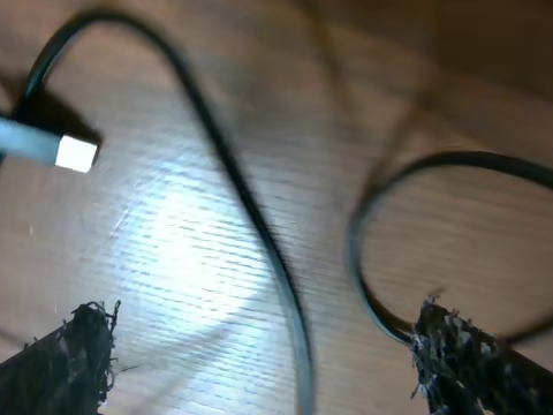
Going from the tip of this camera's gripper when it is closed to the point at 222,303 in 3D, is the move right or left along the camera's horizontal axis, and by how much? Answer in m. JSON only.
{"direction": "left", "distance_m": 0.019}

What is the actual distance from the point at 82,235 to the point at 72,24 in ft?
0.278

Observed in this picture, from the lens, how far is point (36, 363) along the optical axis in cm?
6.3

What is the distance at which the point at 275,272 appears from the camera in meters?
0.164

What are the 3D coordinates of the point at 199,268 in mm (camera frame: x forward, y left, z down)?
(164, 34, 27)

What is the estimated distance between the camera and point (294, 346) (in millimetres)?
179

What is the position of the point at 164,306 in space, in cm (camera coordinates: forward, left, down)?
(17.3, 5.3, 4.6)

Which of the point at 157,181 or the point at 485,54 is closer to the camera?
the point at 485,54

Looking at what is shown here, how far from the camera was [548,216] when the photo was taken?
0.493ft

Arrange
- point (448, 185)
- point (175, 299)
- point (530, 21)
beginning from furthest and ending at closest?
point (175, 299) → point (448, 185) → point (530, 21)

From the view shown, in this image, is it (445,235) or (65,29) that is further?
(445,235)

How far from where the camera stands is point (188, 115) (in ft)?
0.454

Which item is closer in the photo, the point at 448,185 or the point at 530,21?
the point at 530,21

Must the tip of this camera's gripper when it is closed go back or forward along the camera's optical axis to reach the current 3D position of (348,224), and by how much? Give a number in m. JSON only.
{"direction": "forward", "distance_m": 0.059}

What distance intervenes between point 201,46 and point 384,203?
90 mm

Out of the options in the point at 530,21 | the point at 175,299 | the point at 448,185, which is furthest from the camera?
the point at 175,299

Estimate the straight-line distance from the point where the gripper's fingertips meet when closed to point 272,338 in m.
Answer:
0.088

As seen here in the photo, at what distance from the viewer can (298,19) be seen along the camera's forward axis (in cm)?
12.5

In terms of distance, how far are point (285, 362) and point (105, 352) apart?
11.5 centimetres

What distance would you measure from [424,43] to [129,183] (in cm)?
12.1

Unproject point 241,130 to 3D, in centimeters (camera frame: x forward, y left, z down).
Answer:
(14.0, 1.3, -2.9)

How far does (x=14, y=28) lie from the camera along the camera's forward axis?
12.7 centimetres

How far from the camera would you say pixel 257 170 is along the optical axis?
0.479 feet

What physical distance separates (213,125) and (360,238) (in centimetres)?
7.4

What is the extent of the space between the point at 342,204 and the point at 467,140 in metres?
0.050

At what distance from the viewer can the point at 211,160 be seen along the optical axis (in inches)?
5.70

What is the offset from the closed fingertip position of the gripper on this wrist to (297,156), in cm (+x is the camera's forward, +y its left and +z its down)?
(4.9, -1.4, -5.4)
